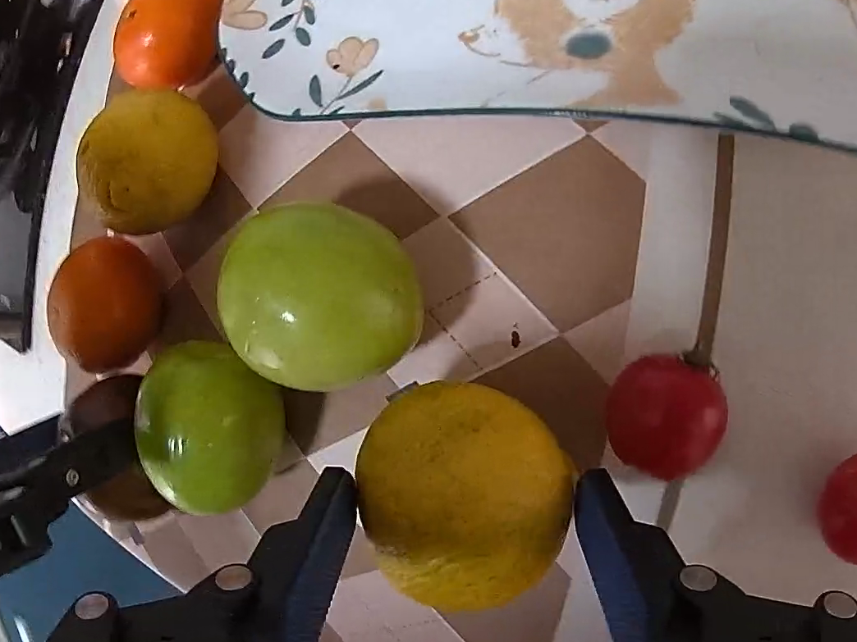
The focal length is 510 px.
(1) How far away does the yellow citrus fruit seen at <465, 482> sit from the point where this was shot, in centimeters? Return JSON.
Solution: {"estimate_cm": 9.9}
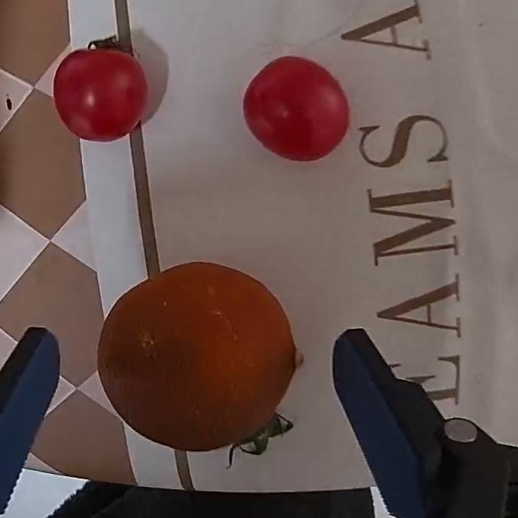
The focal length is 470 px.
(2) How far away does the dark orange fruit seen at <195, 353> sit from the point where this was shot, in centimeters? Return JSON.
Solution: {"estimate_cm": 10.9}
